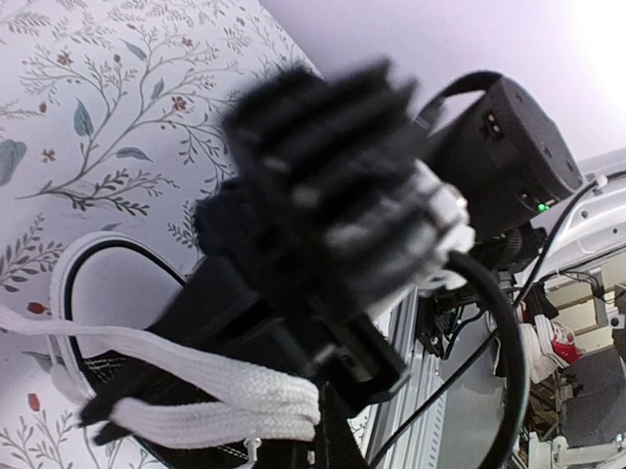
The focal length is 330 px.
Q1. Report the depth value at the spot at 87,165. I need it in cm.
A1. 17.8 cm

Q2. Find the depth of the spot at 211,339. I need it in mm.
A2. 94 mm

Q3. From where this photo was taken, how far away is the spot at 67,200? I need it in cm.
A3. 16.2 cm

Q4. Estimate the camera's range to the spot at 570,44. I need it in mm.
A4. 363 mm

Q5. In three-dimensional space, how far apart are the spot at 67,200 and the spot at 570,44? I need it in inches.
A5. 26.0 in

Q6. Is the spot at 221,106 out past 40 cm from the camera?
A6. no

